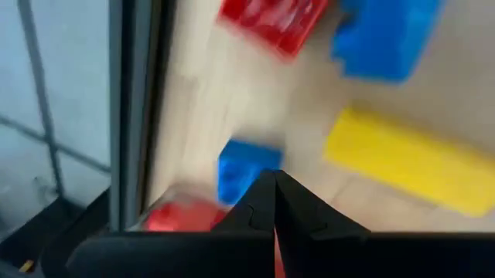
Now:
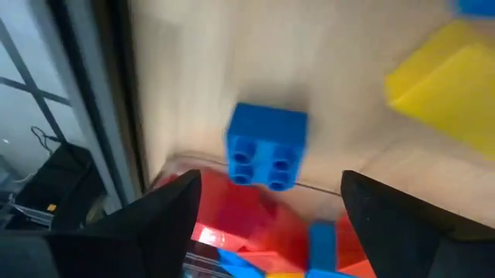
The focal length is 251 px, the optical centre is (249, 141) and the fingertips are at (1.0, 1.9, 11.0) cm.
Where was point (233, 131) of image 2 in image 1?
[223, 157]
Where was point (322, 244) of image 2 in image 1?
out of view
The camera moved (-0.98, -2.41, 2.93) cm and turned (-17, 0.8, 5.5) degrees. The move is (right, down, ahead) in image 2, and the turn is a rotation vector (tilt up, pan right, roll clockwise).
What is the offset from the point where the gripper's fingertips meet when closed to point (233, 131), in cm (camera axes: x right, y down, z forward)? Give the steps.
In image 1: (223, 157)
Lens distortion: small
With the camera's turn undone = (223, 157) rotated by (17, -0.8, -5.5) degrees = (217, 84)
Shift in y = 84 − 131 = -47 px
Pixels from centre = 84 − 141 = -57 px
Depth = (focal length × move down − pixels from centre × move ahead) ÷ shift = (251 × (-2.41) − (-57) × 2.93) ÷ (-47) = (-604.91 − (-167.01)) ÷ (-47) = -437.9 ÷ (-47) = 9.3 cm
Right of the camera = (x − centre x) × depth ÷ focal length = (233 − 249) × 9.3 ÷ 251 = -0.6 cm
Down from the camera = (y − centre y) × depth ÷ focal length = (131 − 141) × 9.3 ÷ 251 = -0.4 cm
From the fingertips = (right, down, depth) − fingertips = (-0.6, -0.4, 9.3) − (1.0, 1.9, 11.0) = (-1.6, -2.3, -1.7) cm
Between the fingers? no
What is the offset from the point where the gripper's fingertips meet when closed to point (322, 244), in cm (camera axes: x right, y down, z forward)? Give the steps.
In image 1: out of view, so can't triangulate
Depth by eye ≈ 16.4 cm
Right of the camera = (x − centre x) × depth ÷ focal length = (322 − 249) × 16.4 ÷ 251 = 4.8 cm
Down from the camera = (y − centre y) × depth ÷ focal length = (244 − 141) × 16.4 ÷ 251 = 6.7 cm
From the fingertips = (right, down, depth) − fingertips = (4.8, 6.7, 16.4) − (1.0, 1.9, 11.0) = (3.8, 4.8, 5.4) cm
Between the fingers? no
